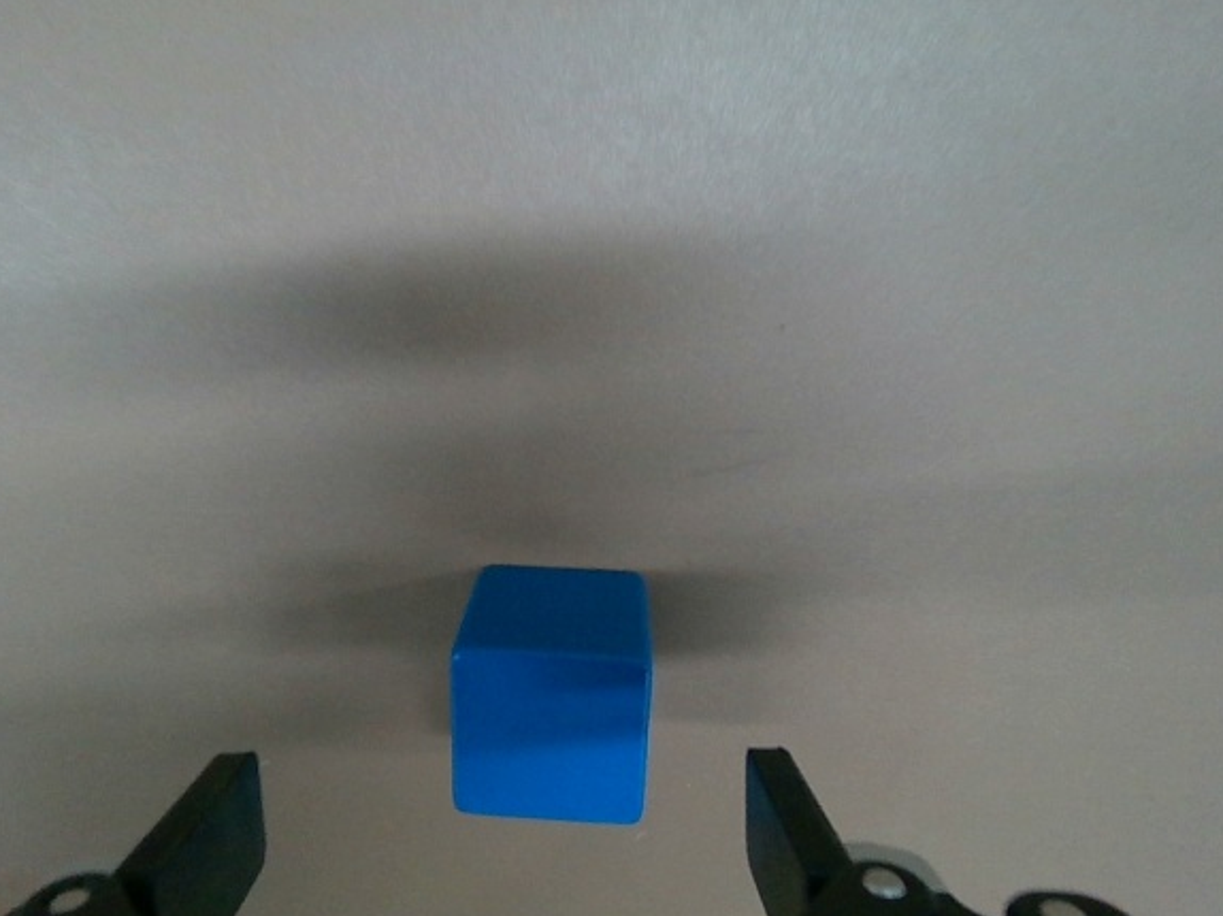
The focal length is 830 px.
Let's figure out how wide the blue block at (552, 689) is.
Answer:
5.1cm
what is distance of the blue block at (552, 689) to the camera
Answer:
20.7cm
